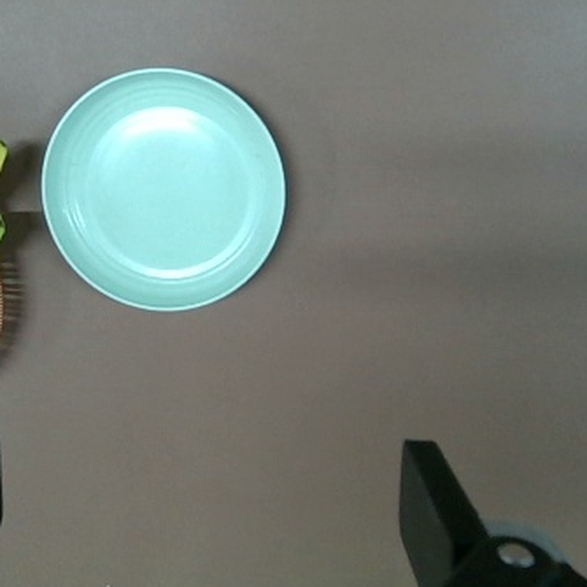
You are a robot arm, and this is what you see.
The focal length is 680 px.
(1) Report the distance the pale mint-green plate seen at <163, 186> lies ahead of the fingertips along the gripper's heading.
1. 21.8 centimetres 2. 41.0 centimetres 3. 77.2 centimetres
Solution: 2
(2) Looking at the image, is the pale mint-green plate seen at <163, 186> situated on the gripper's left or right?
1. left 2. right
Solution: 1
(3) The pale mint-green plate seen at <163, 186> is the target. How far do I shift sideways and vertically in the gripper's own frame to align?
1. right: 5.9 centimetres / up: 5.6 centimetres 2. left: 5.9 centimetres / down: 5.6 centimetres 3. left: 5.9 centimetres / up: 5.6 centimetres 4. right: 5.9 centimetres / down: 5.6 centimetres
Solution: 3
